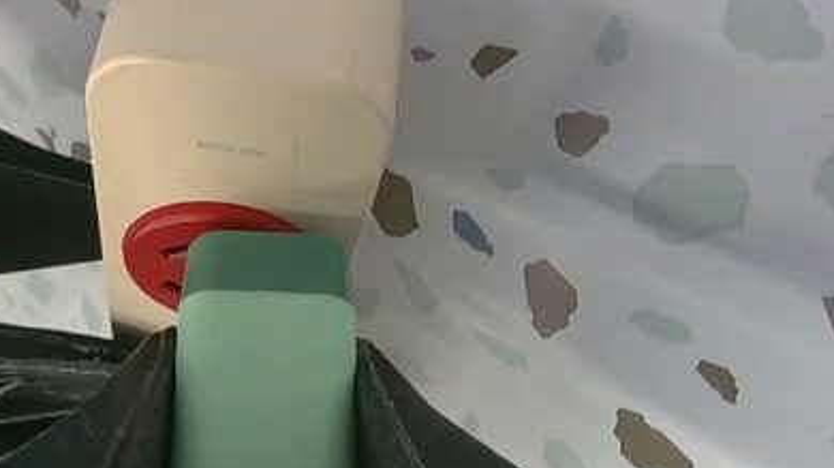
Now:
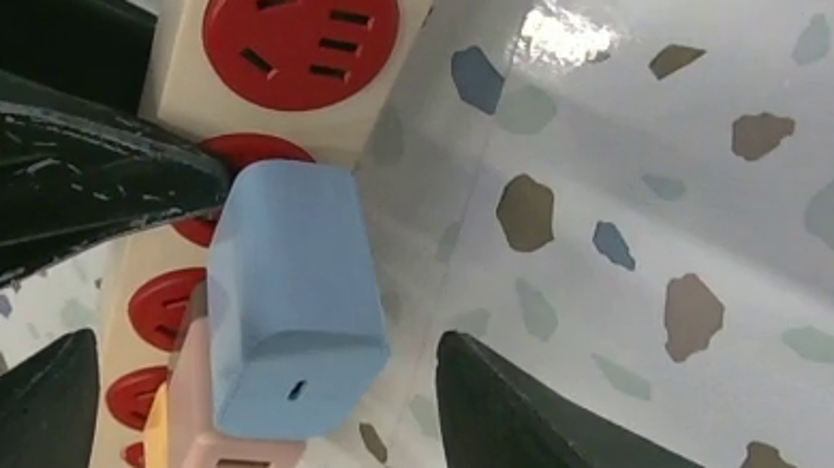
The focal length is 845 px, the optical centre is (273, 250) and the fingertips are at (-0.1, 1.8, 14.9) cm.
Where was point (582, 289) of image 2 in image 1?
[452, 271]
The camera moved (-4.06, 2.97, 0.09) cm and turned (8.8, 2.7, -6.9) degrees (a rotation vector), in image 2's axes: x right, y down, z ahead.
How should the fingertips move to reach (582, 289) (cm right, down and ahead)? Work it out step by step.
In image 1: (452, 271)
Lens distortion: small
Without the rotation = (452, 271) rotated by (-8.8, -2.7, 6.9) degrees = (402, 421)
Shift in x = 402 - 582 = -180 px
Pixels from centre = 402 - 273 = 129 px
Depth = (focal length * move right - pixels from centre * move ahead) / shift = (845 * (-4.06) - 129 * 0.09) / (-180) = (-3430.7 - 11.61) / (-180) = -3442.31 / (-180) = 19.1 cm
Right of the camera = (x - centre x) * depth / focal length = (582 - 273) * 19.1 / 845 = 7.0 cm
Down from the camera = (y - centre y) * depth / focal length = (289 - 250) * 19.1 / 845 = 0.9 cm
From the fingertips = (right, down, depth) - fingertips = (7.0, 0.9, 19.1) - (-0.1, 1.8, 14.9) = (7.1, -0.9, 4.2) cm
Would the fingertips close on that exact spot? no
